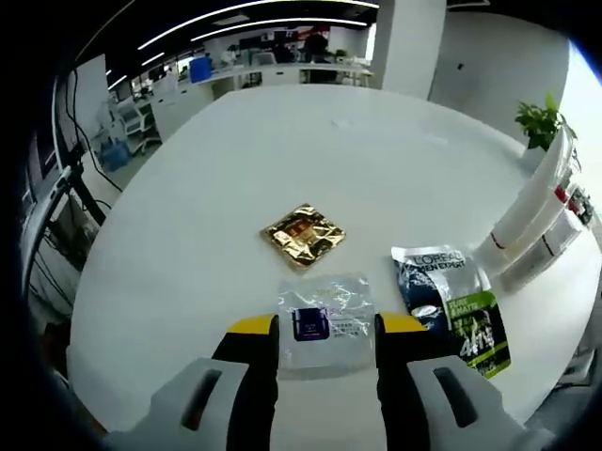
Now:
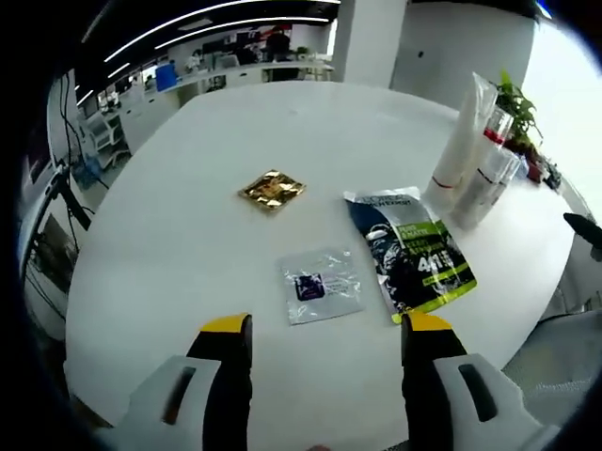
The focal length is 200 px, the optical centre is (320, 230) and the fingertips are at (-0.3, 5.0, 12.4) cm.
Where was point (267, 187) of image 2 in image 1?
[299, 230]
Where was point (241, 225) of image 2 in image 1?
[264, 277]
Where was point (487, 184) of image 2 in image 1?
[548, 256]
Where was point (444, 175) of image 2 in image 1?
[506, 237]
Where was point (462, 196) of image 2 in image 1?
[518, 261]
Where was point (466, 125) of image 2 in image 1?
[541, 184]
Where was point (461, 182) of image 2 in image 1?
[520, 244]
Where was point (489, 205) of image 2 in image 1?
[541, 271]
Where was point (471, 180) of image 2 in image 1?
[533, 248]
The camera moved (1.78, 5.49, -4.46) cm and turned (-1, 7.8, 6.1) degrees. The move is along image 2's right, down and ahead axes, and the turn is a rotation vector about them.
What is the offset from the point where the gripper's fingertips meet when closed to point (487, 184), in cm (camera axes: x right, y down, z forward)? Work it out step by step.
In image 1: (548, 256)
Lens distortion: too large to triangulate
Estimated depth: about 16.9 cm
Right of the camera: about 19.7 cm
Down from the camera: about -5.5 cm
Offset = (right, down, depth) - fingertips = (19.7, -5.5, 16.9) - (-0.3, 5.0, 12.4) = (20.0, -10.5, 4.5) cm
Would the fingertips close on that exact spot? no
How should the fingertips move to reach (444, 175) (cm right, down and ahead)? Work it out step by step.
In image 1: (506, 237)
Lens distortion: too large to triangulate
Estimated depth: about 21.6 cm
Right of the camera: about 16.1 cm
Down from the camera: about -7.3 cm
Offset = (right, down, depth) - fingertips = (16.1, -7.3, 21.6) - (-0.3, 5.0, 12.4) = (16.4, -12.3, 9.2) cm
Would the fingertips close on that exact spot? no
